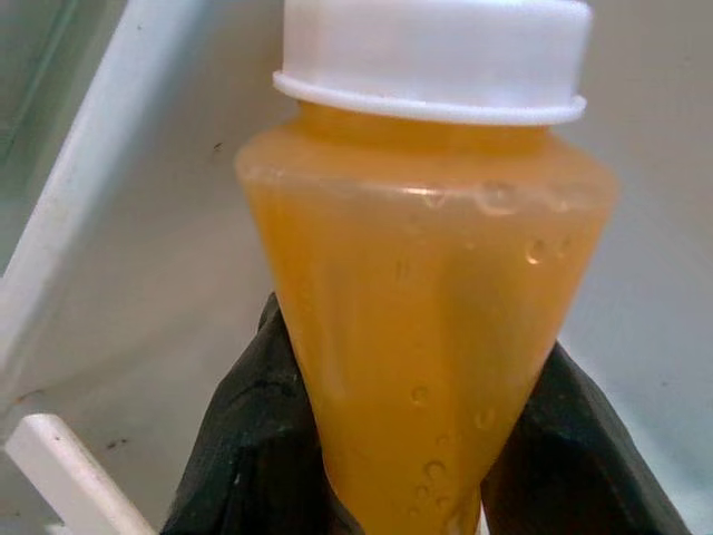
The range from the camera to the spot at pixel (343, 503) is 0.06 meters.
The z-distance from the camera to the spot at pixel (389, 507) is 0.06 meters.
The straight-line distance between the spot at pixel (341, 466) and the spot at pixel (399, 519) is 0.01 meters.
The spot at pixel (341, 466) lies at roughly 0.06 meters from the camera.
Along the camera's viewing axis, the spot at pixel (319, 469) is 0.06 meters out.
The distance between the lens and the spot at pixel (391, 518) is 0.06 meters.
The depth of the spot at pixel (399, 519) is 0.06 meters.
